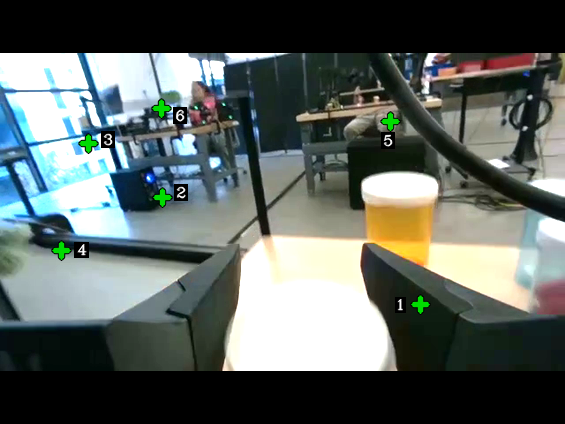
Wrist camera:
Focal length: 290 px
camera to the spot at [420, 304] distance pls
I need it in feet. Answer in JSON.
{"answer_ft": 0.2}
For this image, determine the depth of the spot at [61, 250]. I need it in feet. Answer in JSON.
{"answer_ft": 1.4}
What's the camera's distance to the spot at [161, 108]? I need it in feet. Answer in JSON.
{"answer_ft": 10.1}
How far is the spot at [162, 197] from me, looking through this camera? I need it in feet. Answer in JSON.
{"answer_ft": 11.4}
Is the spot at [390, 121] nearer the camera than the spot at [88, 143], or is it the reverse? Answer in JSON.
{"answer": "spot at [390, 121]"}
